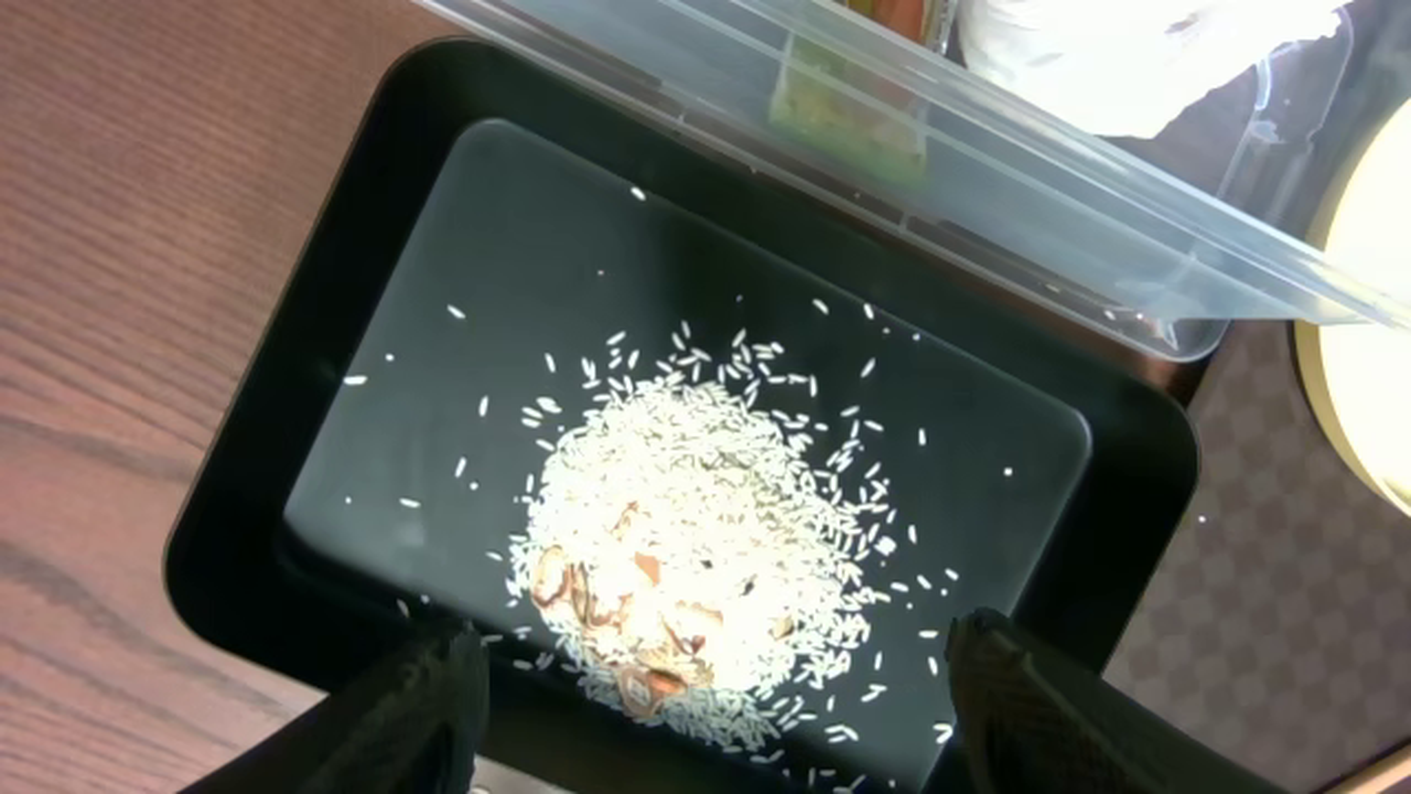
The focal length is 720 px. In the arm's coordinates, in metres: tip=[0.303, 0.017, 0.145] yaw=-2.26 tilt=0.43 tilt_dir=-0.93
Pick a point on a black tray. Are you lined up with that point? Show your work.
Black tray: at (281, 605)
Spot straight below the gripper: (660, 478)
Gap right in the picture ≈ -0.122 m
Gap up in the picture ≈ -0.039 m
Picture right, in the arm's axes = (cos(yaw), sin(yaw)) = (cos(-2.26), sin(-2.26)) = (-0.636, -0.772)
Picture up, in the arm's axes = (-sin(yaw), cos(yaw)) = (0.772, -0.636)
Move = gap right × picture right + gap up × picture up = -0.122 × (-0.636, -0.772) + (-0.039) × (0.772, -0.636) = (0.047, 0.119) m
Target = tip + move = (0.303, 0.017) + (0.047, 0.119) = (0.350, 0.136) m
Distance to move = √(0.047² + 0.119²) = 0.128 m
Lined up (within 0.02 m)? 0.128 ≥ 0.02, so no
